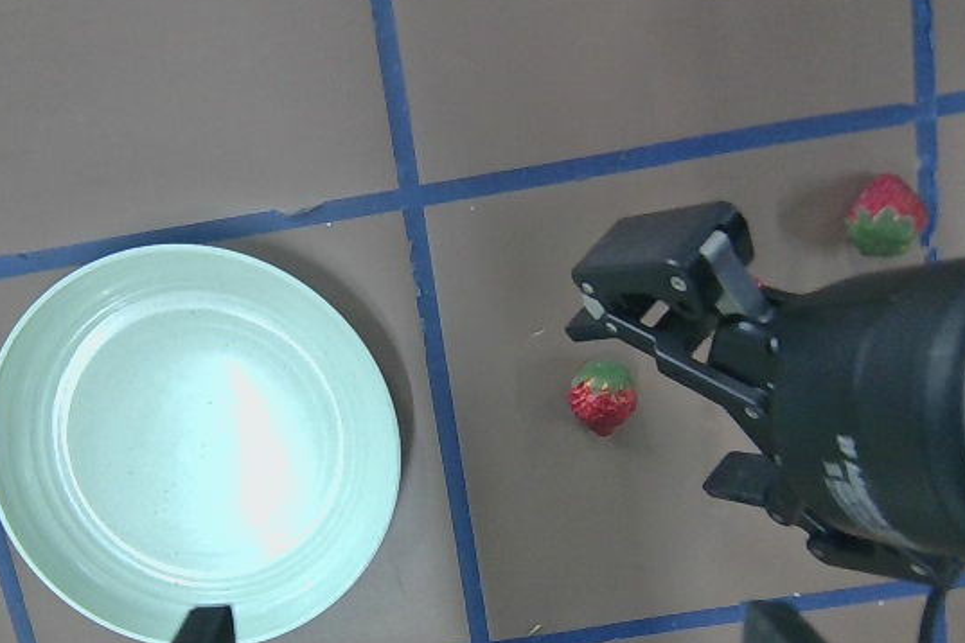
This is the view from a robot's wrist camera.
What is the lateral distance, with direction, from the gripper tips to the plate seen at x=191, y=446? Tell me briefly. Just about 5.3 in to the left.
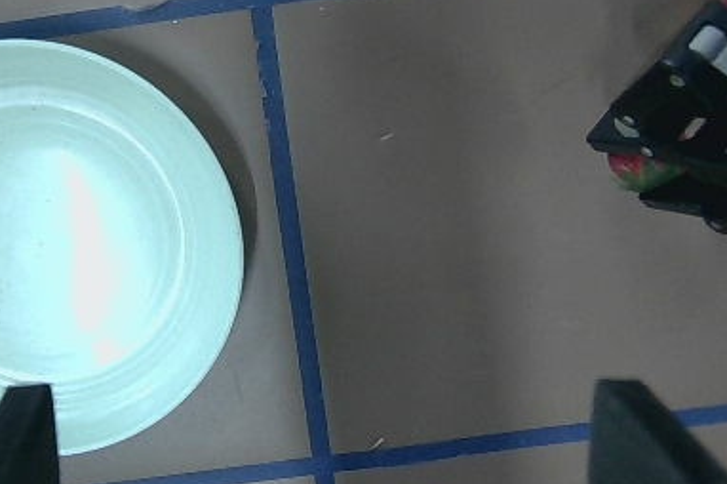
What is the lateral distance, with direction, from the gripper tips to the plate seen at x=29, y=216? Tell me briefly. Just about 5.0 in to the left.
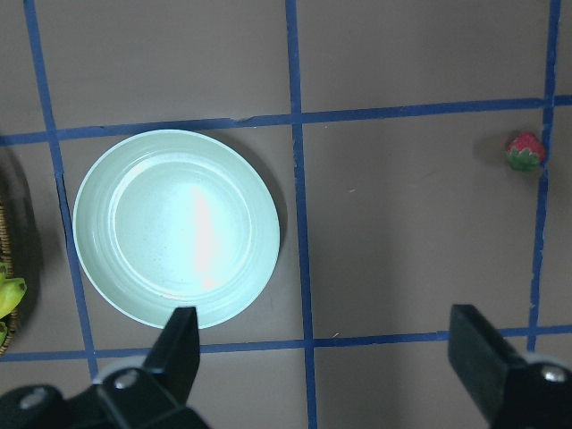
What is the lateral distance, with direction, from the gripper tips to the plate seen at x=175, y=218? Tell me briefly. Just about 5.3 in to the left.
